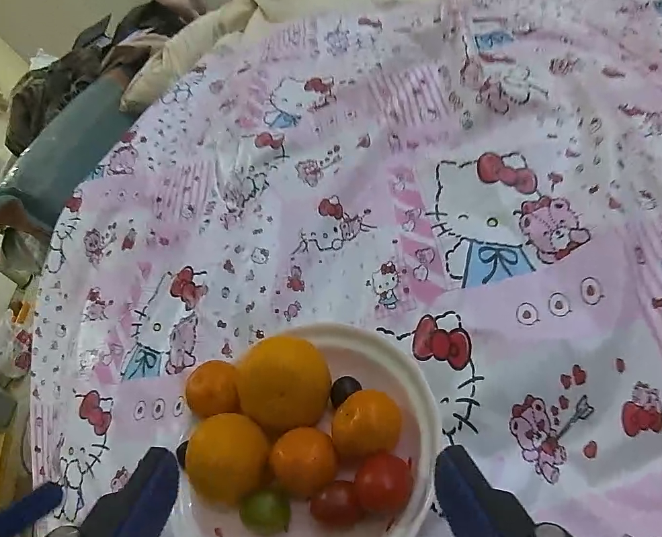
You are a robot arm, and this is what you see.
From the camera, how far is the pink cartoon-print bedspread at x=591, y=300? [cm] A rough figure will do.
Approximately 22 centimetres.
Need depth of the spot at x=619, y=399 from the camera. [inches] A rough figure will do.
The camera is 7 inches from the spot at x=619, y=399.
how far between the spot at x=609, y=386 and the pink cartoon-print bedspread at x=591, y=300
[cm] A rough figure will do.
Estimated: 5 centimetres.
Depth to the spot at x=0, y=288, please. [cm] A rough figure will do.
Roughly 206 centimetres.
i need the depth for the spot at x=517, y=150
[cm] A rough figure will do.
That's 32 centimetres.
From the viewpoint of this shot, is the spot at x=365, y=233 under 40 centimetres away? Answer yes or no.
yes
